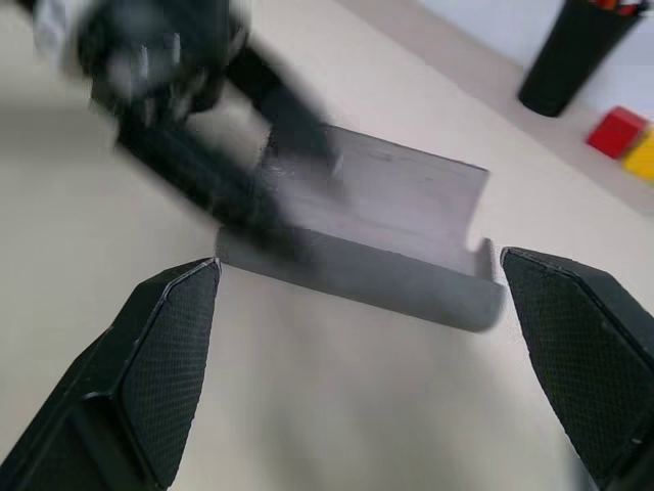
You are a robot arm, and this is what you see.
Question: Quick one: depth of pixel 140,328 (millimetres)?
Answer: 65 mm.

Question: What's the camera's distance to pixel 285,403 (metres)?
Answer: 0.173 m.

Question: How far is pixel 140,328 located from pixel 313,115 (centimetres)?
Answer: 16.7 cm.

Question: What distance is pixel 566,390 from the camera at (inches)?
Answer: 3.0 in.

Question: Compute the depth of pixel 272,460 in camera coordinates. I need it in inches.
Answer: 6.2 in.

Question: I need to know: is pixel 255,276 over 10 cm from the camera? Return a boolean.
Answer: True

